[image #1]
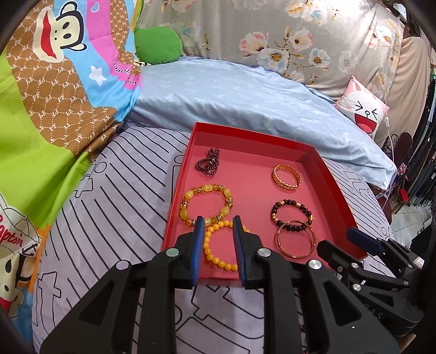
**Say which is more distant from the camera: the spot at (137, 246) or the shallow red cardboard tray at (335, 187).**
shallow red cardboard tray at (335, 187)

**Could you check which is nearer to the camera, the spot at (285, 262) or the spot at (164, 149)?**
spot at (285, 262)

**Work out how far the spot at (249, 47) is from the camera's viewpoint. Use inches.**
32.7

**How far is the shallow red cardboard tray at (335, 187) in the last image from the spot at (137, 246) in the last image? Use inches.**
11.5

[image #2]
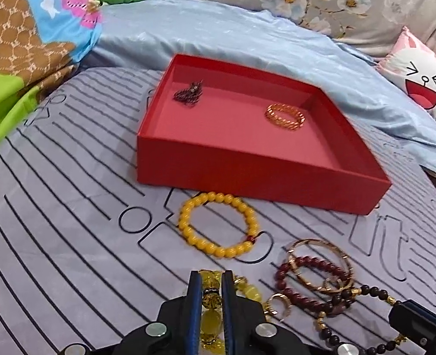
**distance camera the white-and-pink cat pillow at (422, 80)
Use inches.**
34.8

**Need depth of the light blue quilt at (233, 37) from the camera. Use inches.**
23.5

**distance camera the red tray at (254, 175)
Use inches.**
8.5

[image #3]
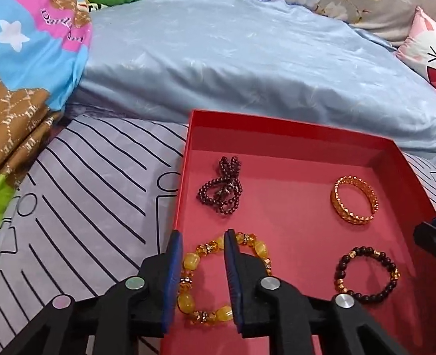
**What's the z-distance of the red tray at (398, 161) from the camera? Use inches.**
8.9

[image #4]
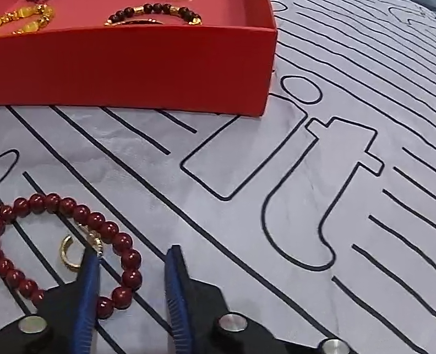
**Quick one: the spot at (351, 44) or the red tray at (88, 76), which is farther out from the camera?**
spot at (351, 44)

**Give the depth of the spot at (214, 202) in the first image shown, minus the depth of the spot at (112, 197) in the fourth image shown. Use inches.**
3.1

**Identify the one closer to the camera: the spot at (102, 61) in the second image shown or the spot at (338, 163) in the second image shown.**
spot at (338, 163) in the second image shown

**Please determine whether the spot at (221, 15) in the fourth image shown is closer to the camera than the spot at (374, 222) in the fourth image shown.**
no

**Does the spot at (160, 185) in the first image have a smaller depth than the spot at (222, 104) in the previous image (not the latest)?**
yes

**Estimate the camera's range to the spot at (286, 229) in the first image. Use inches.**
8.1

